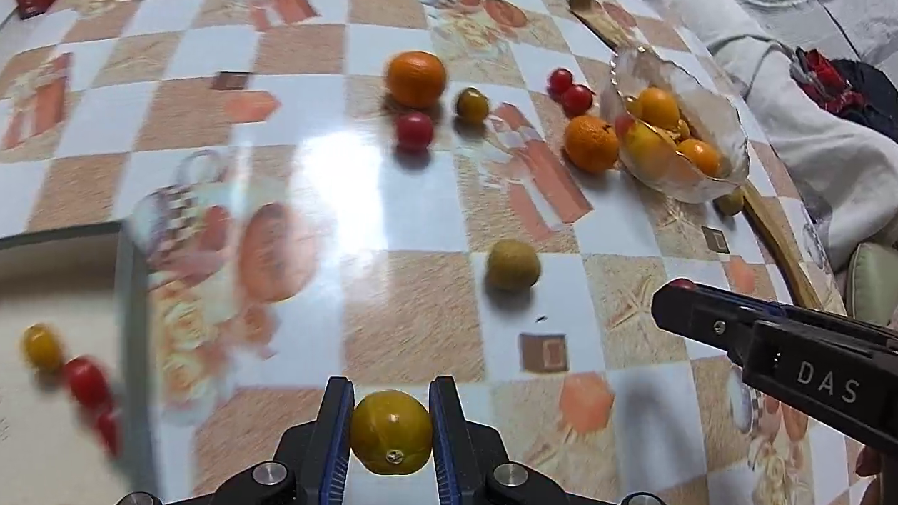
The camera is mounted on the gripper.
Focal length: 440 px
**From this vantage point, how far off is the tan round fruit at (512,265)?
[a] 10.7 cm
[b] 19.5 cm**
b

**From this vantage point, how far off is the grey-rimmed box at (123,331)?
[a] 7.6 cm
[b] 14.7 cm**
b

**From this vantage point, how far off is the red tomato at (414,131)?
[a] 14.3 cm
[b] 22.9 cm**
b

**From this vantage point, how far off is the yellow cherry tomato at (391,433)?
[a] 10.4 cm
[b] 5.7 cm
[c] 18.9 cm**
a

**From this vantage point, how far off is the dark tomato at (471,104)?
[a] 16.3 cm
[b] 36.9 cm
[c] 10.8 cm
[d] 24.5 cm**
d

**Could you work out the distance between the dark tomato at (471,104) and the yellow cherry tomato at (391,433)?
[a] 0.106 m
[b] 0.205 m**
b

